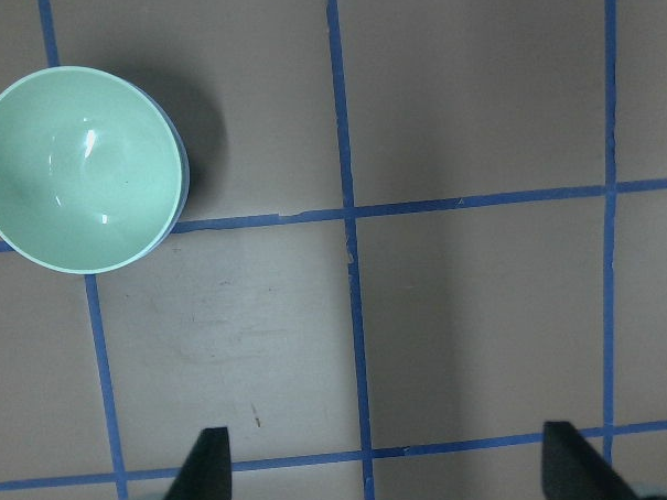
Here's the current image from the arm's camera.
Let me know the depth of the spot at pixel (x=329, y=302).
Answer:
47.9 centimeters
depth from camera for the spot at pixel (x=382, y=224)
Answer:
46.8 centimeters
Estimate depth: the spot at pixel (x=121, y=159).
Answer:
44.7 centimeters
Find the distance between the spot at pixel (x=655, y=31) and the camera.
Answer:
44.7 centimeters
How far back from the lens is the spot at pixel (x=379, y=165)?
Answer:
46.0 centimeters
